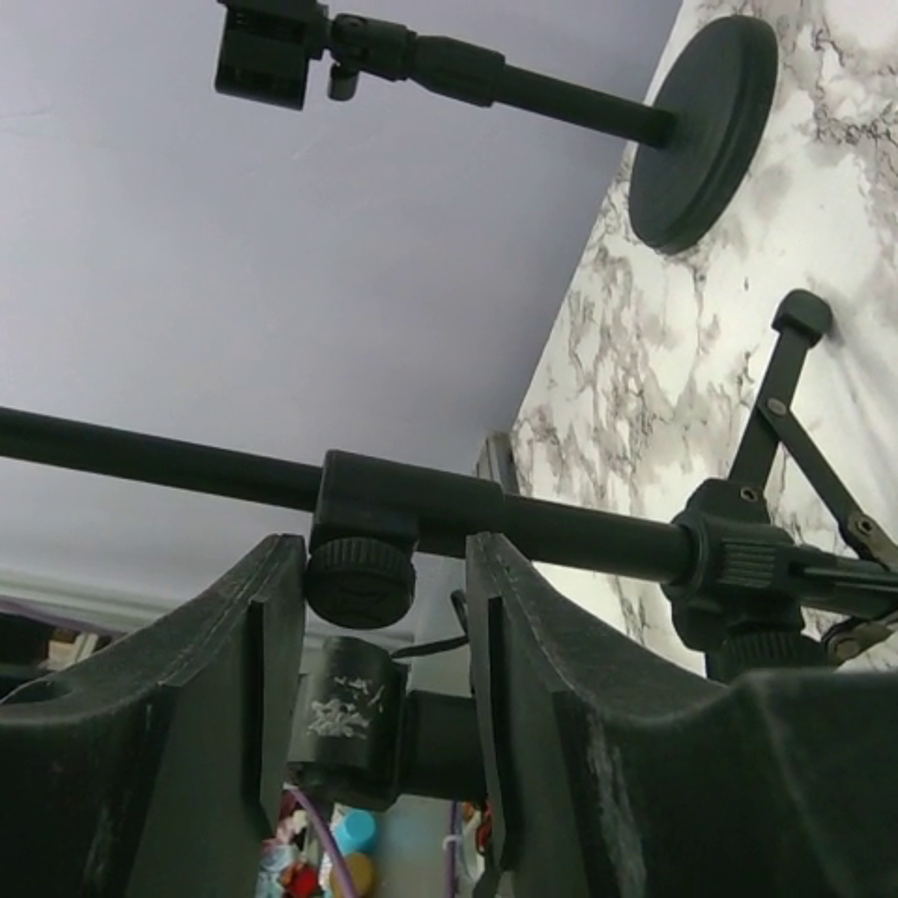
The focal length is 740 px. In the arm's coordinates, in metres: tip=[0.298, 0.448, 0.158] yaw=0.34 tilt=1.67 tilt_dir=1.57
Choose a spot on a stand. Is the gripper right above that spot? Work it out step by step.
Stand: pixel (700, 135)
Where the gripper would land: (386, 550)
Error right in the image: about 0.090 m
Error up in the image: about 0.240 m
Image right, in the arm's axes = (cos(yaw), sin(yaw)) = (cos(0.34), sin(0.34)) = (0.943, 0.333)
Image up, in the arm's axes = (-sin(yaw), cos(yaw)) = (-0.333, 0.943)
Move = error right * image right + error up * image up = 0.090 * (0.943, 0.333) + 0.240 * (-0.333, 0.943) = (0.005, 0.256) m
Target = tip + move = (0.298, 0.448) + (0.005, 0.256) = (0.303, 0.704) m
Length of the move = sqrt(0.005^2 + 0.256^2) = 0.256 m
Lined up (within 0.02 m)? 0.256 >= 0.02, so no
